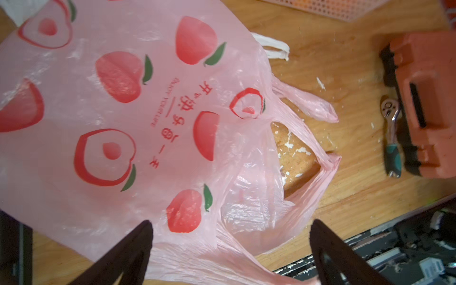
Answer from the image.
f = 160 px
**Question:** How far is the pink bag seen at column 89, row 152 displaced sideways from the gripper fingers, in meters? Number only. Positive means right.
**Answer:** -0.162

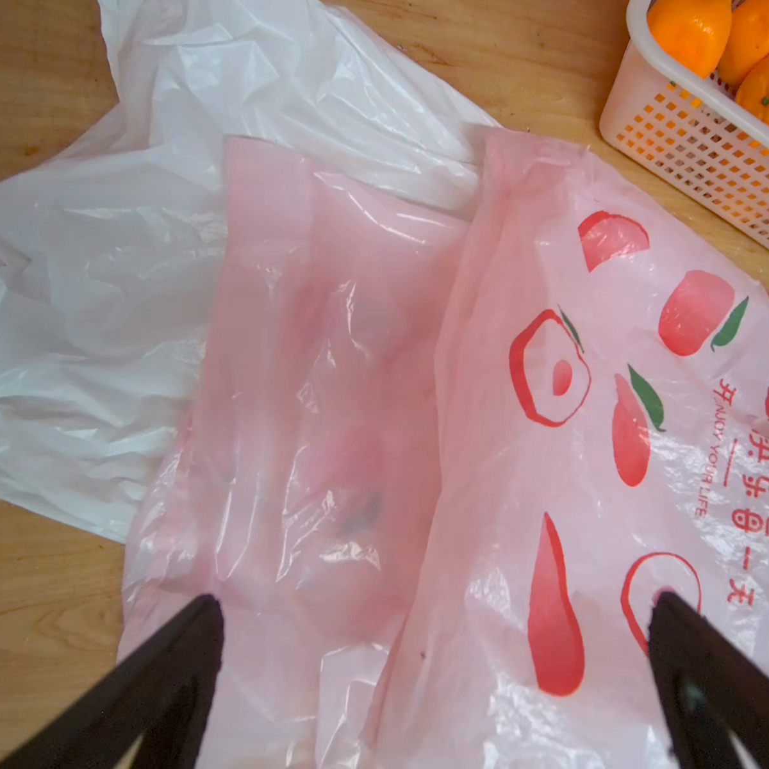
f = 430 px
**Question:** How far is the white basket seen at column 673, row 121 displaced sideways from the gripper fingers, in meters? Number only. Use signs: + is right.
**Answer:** 0.182

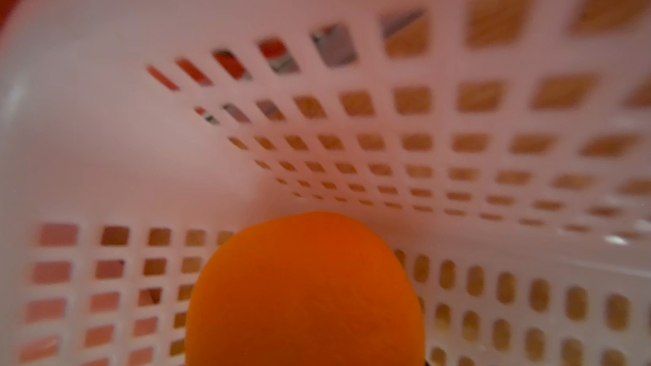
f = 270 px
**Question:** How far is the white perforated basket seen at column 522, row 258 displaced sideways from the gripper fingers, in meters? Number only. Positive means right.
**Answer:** 0.075

